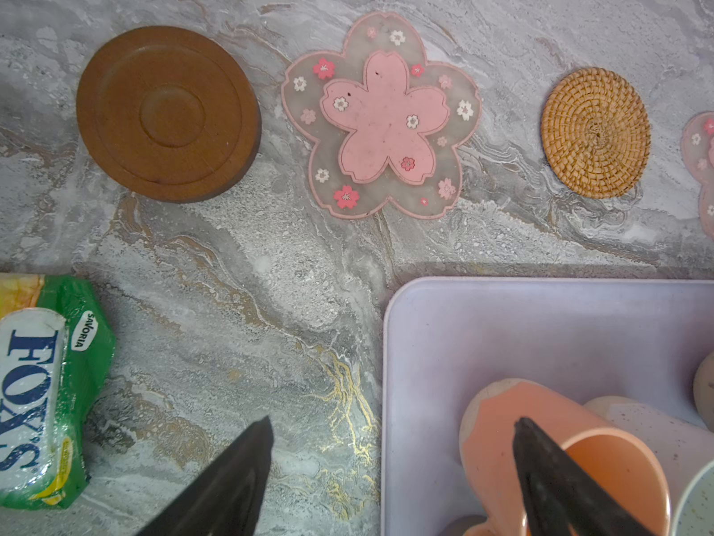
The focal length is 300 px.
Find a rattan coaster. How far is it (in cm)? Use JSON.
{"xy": [594, 116], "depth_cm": 26.3}
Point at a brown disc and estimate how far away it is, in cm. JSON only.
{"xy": [168, 110], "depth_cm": 20.3}
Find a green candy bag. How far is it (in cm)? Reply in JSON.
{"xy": [40, 337], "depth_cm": 17.7}
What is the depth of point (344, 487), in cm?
22.5
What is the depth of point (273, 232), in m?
0.220
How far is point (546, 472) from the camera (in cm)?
7.5
